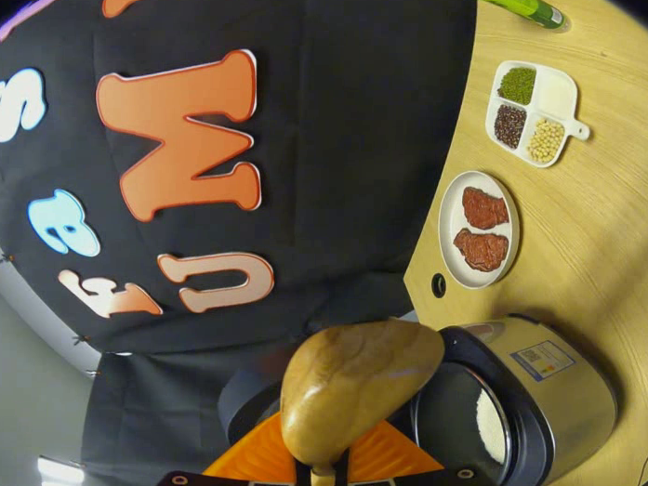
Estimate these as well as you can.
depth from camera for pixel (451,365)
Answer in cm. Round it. about 28 centimetres
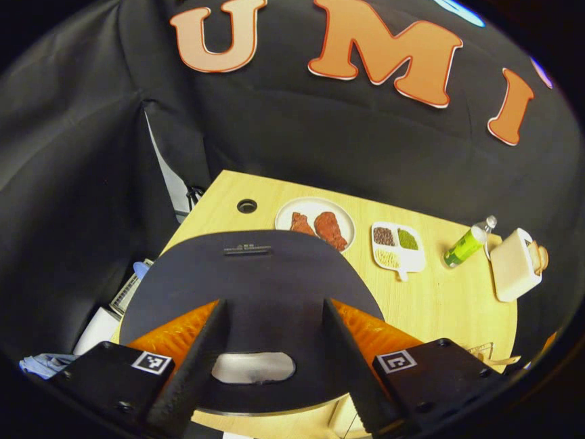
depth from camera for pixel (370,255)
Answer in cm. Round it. about 49 centimetres
